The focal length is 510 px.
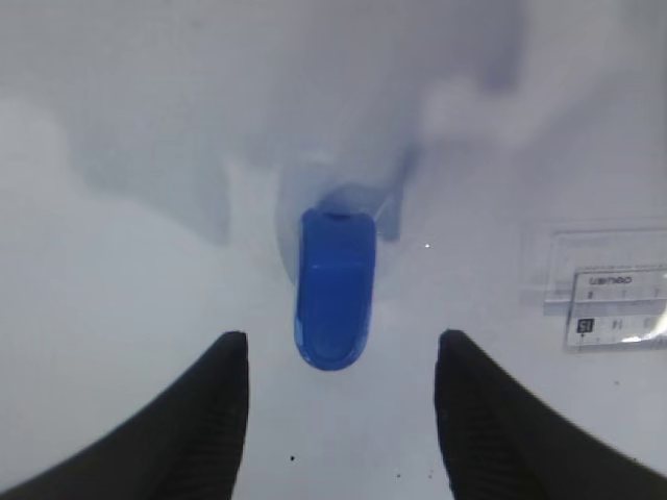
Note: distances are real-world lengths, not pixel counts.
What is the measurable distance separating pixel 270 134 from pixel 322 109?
0.63 inches

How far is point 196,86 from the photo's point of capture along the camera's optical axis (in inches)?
5.36

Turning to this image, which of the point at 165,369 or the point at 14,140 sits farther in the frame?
the point at 165,369

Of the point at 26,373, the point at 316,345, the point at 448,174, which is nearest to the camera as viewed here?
the point at 316,345

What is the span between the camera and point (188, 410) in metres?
0.08

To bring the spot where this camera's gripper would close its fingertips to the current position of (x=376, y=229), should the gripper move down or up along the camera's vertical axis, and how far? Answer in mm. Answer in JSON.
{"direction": "up", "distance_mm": 33}

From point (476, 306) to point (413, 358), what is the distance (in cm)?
2.8

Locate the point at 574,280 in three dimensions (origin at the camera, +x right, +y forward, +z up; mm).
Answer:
(76, 163, -15)

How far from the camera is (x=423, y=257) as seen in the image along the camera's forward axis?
158 millimetres

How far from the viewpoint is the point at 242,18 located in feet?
0.43

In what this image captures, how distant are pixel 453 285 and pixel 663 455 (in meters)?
0.11

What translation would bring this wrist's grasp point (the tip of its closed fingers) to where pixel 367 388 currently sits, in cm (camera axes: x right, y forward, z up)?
(0.9, 5.6, -2.2)

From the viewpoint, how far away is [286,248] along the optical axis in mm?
155

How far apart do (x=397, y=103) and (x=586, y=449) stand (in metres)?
0.10

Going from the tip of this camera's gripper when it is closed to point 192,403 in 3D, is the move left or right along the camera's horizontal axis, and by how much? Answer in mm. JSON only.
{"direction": "left", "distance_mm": 26}

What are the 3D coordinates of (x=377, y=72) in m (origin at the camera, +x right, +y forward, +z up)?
(0.012, 0.137, 0.043)

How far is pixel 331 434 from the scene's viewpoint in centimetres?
18.4

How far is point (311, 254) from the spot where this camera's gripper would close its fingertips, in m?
0.03

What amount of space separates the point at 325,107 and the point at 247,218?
0.04 metres

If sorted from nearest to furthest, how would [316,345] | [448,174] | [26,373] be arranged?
[316,345] → [448,174] → [26,373]

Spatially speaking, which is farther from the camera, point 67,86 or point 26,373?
point 26,373

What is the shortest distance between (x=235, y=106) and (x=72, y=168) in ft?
0.16

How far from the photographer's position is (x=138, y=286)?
6.23 inches

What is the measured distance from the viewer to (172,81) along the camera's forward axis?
136 millimetres

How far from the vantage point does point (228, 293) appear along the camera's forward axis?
16.0cm

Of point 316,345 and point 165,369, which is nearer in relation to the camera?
point 316,345

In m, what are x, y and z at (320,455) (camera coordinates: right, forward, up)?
(-0.005, 0.188, -0.081)
